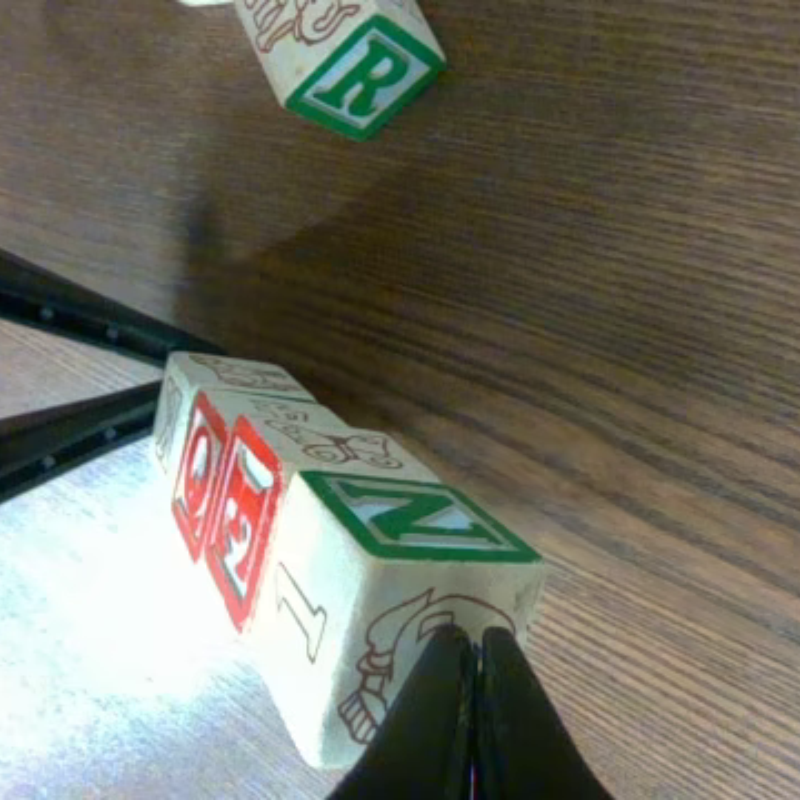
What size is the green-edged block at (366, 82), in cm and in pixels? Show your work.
Actual span ≈ 2.9 cm
Edge pixels: (324, 125), (412, 37)
Span in pixels = √((412 - 324)² + (125 - 37)²) = 124 px
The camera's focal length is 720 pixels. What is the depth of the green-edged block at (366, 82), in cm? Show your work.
Depth = focal length · actual span / span in pixels = 720 · 2.9 / 124 = 16.8 cm
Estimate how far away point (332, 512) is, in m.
0.099
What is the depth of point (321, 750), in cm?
9.1
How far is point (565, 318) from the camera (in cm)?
16.0
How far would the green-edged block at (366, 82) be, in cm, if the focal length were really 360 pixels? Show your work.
Depth = focal length · actual span / span in pixels = 360 · 2.9 / 124 = 8.4 cm
